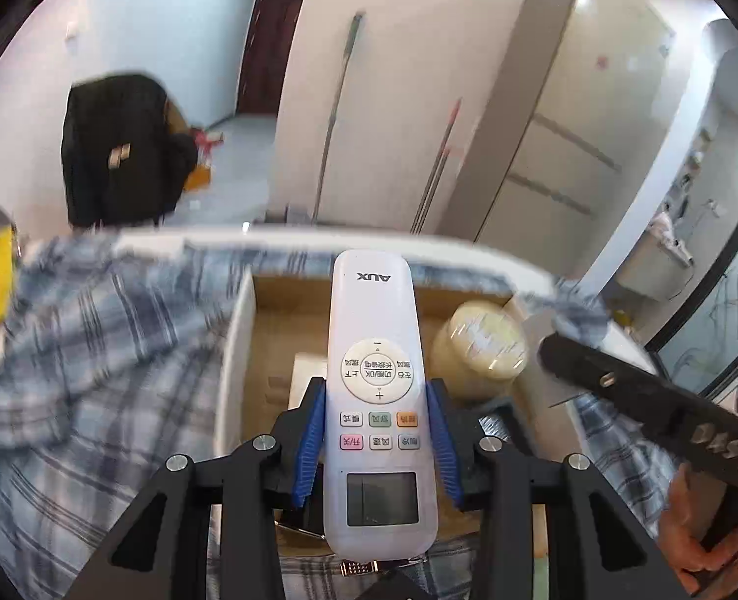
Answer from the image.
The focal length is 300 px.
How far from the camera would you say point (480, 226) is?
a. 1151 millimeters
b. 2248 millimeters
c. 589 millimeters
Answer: a
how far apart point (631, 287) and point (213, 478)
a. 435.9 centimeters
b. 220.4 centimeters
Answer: b
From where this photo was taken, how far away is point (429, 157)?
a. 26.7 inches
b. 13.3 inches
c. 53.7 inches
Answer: c
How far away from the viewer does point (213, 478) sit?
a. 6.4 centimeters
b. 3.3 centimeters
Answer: a
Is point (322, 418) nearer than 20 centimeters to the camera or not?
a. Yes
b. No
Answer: a
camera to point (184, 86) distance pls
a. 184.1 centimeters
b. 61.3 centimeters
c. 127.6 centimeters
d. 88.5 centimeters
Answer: a
